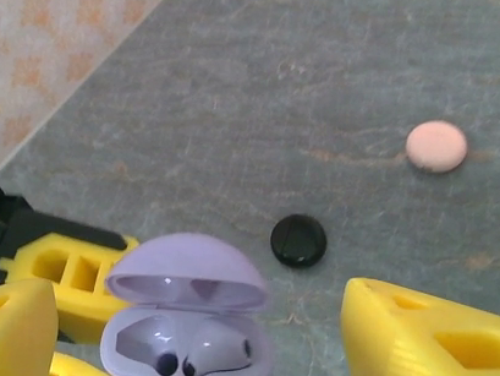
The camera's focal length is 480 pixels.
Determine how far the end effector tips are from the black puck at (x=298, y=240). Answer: roughly 0.34 m
